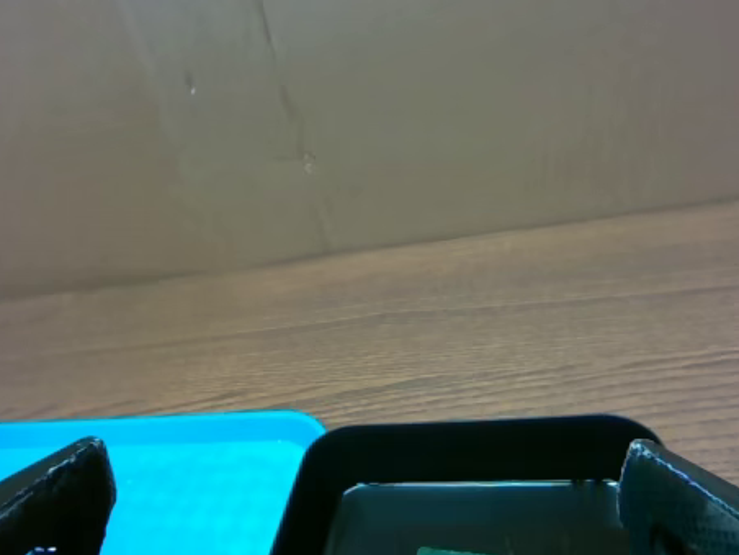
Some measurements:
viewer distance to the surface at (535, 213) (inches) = 24
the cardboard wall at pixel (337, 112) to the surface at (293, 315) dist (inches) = 9
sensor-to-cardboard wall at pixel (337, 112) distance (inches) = 22
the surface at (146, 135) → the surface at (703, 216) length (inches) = 24
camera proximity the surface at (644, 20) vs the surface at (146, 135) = surface at (644, 20)
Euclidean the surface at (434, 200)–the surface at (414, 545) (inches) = 16
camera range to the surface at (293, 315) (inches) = 21
